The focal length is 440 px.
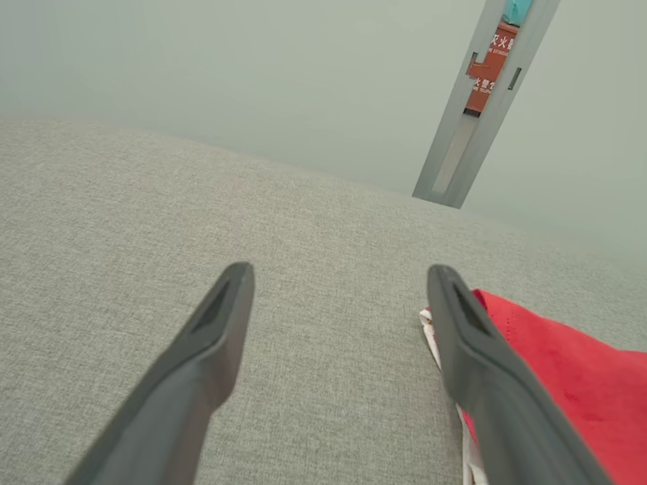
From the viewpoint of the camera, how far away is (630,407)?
0.721 feet

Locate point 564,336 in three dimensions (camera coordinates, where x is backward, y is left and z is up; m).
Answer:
(-0.237, -0.136, -0.053)

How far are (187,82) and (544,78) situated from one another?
57.9cm

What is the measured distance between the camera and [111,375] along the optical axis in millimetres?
209

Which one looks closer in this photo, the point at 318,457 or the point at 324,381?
the point at 318,457

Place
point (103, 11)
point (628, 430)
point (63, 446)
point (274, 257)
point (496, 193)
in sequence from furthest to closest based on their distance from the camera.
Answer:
point (496, 193), point (103, 11), point (274, 257), point (628, 430), point (63, 446)

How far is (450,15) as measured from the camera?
2.120ft

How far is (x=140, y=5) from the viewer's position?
652mm

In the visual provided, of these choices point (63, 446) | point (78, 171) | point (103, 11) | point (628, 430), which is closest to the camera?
point (63, 446)

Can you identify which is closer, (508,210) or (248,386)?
(248,386)

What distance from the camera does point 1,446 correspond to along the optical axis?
0.569 feet

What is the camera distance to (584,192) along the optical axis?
782 mm

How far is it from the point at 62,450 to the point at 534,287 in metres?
0.347

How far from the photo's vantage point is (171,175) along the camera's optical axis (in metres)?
0.387

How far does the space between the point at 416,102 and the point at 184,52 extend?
383 mm

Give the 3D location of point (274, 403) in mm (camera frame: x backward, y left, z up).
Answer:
(-217, 24, -82)

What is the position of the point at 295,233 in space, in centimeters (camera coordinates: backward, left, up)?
(-34.7, 2.2, 0.8)

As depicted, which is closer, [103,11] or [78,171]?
[78,171]

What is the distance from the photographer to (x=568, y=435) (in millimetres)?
63

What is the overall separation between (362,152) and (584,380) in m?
0.594

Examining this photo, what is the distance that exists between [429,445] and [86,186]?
31.0cm

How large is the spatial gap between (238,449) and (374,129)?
2.075ft

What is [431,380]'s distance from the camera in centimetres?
25.0
